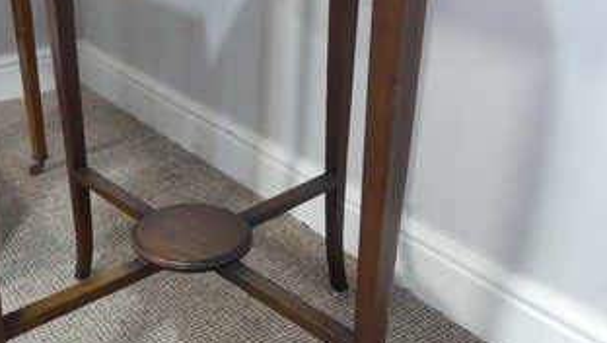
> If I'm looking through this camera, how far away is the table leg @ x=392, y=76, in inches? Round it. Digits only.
39
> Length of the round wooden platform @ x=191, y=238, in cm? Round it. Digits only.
14
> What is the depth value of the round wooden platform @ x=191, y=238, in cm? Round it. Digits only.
126
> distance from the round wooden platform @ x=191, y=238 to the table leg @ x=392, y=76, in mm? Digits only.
368
